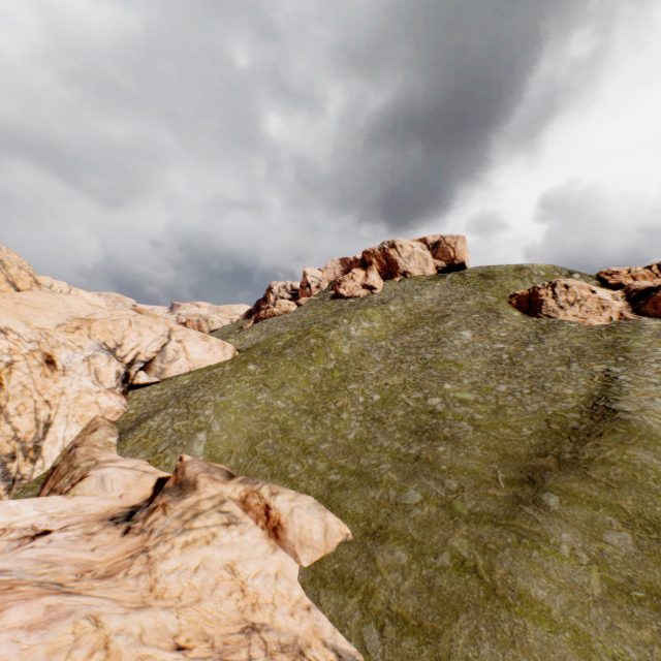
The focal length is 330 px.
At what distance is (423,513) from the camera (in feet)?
55.0

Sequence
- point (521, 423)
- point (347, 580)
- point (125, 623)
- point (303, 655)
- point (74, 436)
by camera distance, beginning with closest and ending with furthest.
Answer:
point (125, 623) → point (303, 655) → point (347, 580) → point (521, 423) → point (74, 436)

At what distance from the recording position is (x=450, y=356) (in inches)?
1523

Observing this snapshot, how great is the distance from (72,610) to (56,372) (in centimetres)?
2869

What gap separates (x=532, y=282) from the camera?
216 feet

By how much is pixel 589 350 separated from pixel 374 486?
1119 inches

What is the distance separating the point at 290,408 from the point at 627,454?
24221 mm

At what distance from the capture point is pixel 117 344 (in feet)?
117

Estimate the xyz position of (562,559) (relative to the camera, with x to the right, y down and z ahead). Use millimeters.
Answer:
(9049, 8928, 12898)

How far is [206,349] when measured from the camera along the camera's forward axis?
44.8 meters

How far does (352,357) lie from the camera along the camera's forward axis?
1634 inches

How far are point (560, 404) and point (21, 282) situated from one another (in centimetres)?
6182

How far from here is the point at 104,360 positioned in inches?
1352

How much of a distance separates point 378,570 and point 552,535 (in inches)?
294

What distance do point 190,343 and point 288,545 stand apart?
33.5 m

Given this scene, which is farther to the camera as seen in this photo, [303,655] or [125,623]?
[303,655]

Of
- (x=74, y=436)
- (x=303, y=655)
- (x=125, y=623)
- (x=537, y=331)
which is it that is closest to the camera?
(x=125, y=623)

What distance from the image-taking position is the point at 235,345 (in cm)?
6481

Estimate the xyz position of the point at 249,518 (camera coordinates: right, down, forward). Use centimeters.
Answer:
(-412, 958, 1680)

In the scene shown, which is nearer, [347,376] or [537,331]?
[347,376]

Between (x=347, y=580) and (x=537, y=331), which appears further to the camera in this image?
(x=537, y=331)

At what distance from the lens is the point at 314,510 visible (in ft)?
55.8

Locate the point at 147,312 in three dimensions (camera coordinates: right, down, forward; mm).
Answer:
(-23661, -2333, 42656)
